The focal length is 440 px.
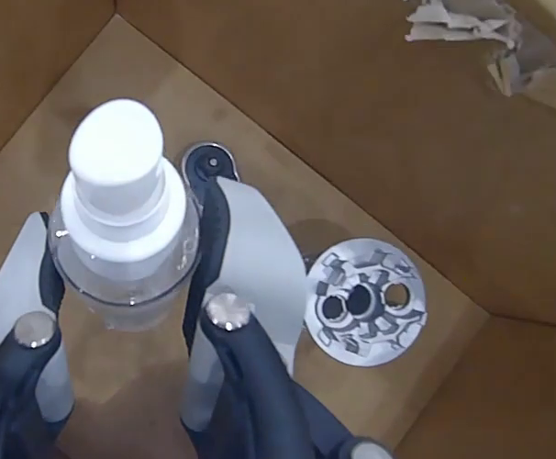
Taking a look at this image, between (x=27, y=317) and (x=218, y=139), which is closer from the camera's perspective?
(x=27, y=317)

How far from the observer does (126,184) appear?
70mm

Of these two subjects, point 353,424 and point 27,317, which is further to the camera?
point 353,424

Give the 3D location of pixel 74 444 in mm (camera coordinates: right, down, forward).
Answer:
(-111, 124, 230)

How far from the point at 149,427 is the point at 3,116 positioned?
0.186m

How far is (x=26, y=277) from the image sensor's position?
9.2 centimetres

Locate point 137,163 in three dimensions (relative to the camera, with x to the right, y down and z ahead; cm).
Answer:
(-2.3, -1.0, 7.1)

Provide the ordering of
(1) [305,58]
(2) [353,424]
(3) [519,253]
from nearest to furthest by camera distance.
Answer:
(1) [305,58], (3) [519,253], (2) [353,424]

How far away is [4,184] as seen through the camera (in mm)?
214

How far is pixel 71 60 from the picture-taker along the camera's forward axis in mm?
220

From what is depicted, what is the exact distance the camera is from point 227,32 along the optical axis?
0.625ft

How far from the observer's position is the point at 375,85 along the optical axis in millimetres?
170

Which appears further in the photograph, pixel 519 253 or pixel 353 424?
pixel 353 424

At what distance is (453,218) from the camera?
22.6 centimetres

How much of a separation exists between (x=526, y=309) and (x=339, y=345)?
11.0 cm

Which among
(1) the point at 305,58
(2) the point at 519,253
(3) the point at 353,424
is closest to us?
(1) the point at 305,58

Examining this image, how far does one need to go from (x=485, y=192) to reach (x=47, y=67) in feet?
0.660

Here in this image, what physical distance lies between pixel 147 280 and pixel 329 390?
0.211 meters

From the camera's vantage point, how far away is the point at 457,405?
0.286 metres

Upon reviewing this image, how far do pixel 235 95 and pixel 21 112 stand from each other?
0.118 m

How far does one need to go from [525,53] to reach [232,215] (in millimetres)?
86

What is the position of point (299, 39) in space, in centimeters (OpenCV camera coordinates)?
(0.8, -6.8, 16.8)

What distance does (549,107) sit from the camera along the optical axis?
136 mm
